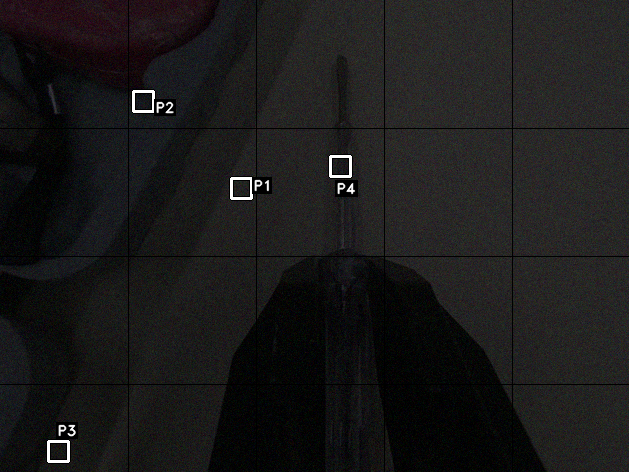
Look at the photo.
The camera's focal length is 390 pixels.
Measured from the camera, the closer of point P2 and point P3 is point P3.
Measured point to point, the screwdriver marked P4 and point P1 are 2.9 centimeters apart.
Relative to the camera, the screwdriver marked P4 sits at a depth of 11.0 centimeters.
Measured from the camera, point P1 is 10.6 centimeters away.
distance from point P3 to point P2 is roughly 9.0 centimeters
